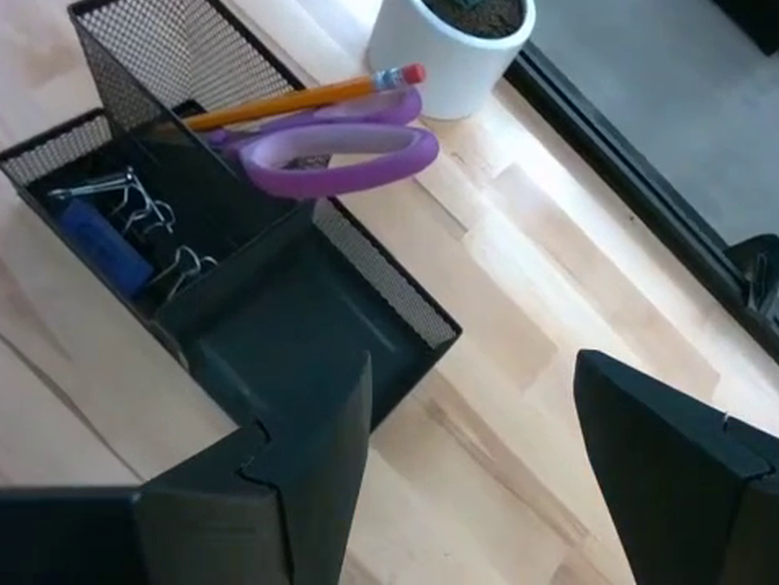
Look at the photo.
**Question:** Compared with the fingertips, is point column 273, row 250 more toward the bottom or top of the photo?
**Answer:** Top.

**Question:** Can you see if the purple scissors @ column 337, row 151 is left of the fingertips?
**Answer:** Yes.

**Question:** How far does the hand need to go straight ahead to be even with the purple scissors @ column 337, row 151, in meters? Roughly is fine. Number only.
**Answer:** 0.11

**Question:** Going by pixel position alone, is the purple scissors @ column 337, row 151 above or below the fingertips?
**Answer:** Above.

